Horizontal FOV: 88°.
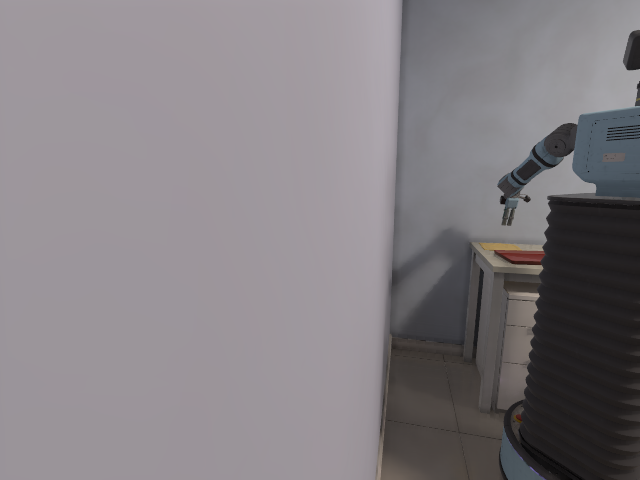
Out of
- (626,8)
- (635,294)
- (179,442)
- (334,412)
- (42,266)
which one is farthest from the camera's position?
(626,8)

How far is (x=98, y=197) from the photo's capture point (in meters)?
0.064

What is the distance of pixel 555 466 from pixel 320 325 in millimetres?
1252

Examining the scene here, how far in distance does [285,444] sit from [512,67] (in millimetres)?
2178

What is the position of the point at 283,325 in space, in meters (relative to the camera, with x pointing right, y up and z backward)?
(-0.019, -0.044, -0.169)

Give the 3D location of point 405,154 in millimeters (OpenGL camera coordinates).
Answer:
(516, 516, -1992)

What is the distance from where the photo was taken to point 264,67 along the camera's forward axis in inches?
5.26

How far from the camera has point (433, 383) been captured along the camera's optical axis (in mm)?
1853

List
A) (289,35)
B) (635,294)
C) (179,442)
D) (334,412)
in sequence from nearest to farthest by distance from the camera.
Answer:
(179,442)
(289,35)
(334,412)
(635,294)

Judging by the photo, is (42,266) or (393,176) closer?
(42,266)

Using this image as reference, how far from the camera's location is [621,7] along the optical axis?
5.321ft

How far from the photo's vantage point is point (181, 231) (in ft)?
0.289

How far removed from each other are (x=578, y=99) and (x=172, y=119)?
2271 millimetres

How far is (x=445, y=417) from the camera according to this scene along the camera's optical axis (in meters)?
1.592

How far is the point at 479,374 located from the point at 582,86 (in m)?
1.657

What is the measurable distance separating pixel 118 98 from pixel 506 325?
1.747m

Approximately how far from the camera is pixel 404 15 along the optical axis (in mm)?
1858

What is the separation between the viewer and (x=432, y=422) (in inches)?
61.41

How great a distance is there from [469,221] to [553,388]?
1.125m

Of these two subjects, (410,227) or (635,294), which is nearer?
(635,294)

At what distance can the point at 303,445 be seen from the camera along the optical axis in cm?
21.6

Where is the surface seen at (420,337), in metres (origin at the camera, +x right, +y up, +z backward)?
(0.663, -0.643, -2.179)
